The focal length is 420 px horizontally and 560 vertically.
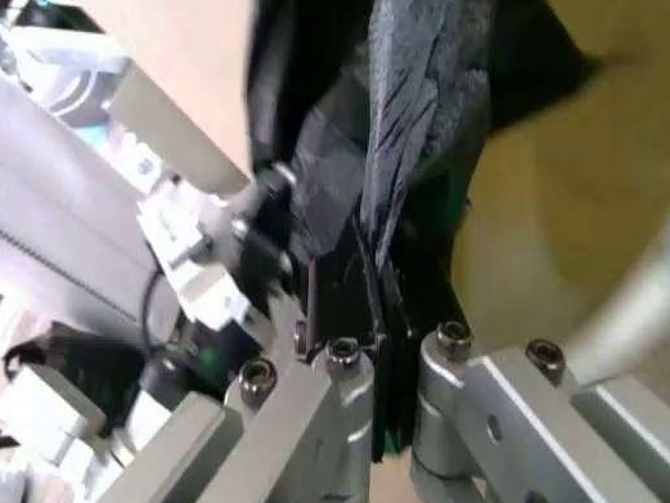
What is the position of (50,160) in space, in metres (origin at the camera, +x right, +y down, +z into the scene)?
(-0.740, -0.178, 1.038)

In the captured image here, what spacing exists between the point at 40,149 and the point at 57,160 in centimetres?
4.1

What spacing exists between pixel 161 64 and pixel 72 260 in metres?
0.61

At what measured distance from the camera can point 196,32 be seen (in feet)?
1.92

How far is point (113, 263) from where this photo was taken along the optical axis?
3.655 ft

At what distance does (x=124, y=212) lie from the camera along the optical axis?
1151mm

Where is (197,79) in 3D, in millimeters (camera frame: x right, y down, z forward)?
(-220, -206, 647)

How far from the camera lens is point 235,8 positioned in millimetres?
537

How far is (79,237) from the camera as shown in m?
1.06

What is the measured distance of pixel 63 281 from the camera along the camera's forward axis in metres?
1.04

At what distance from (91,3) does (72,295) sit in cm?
70.2

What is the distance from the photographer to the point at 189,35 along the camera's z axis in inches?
23.22

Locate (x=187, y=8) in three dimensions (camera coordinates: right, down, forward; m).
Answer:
(-0.205, -0.252, 0.558)

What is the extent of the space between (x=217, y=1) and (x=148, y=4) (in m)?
0.12

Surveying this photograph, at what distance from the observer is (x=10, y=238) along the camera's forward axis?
959 mm

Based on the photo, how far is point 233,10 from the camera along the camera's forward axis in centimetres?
54.3
